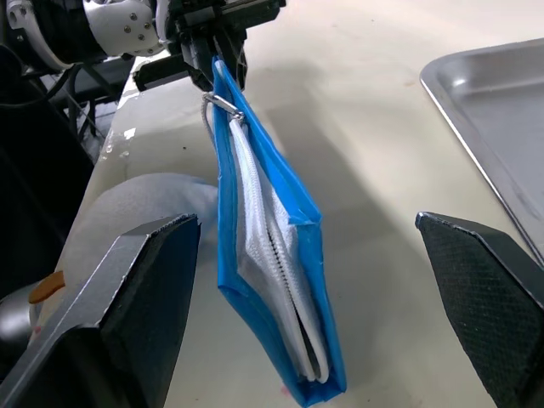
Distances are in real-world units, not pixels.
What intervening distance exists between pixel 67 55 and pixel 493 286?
1.144 ft

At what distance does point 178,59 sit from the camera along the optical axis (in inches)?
9.19

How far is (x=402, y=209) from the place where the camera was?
0.18 metres

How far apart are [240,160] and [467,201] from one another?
0.431 feet

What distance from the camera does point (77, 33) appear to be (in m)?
0.28

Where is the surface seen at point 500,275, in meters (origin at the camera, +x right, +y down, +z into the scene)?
(0.046, 0.015, 0.066)

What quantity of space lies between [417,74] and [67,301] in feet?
1.06

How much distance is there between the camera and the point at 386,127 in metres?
0.25

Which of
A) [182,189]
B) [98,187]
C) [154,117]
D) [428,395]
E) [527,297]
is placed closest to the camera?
[527,297]

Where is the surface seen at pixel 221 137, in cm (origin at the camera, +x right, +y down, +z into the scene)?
(-2.1, -2.7, 14.1)

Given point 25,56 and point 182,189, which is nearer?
point 182,189

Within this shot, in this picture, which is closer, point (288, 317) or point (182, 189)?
point (288, 317)

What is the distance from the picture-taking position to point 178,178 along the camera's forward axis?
0.628 feet

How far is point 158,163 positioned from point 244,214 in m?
0.19

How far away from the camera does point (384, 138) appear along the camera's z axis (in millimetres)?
237

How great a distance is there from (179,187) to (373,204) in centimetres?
11.0

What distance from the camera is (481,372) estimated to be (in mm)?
74

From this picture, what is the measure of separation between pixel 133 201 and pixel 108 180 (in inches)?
4.36

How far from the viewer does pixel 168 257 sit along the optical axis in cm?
7.8

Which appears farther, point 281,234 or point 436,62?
point 436,62

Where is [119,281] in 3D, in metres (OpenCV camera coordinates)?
(-0.028, 0.015, 0.061)

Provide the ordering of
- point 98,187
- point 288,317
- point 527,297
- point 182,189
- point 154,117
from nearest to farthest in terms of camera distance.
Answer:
1. point 527,297
2. point 288,317
3. point 182,189
4. point 98,187
5. point 154,117

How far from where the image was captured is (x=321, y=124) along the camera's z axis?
266 millimetres
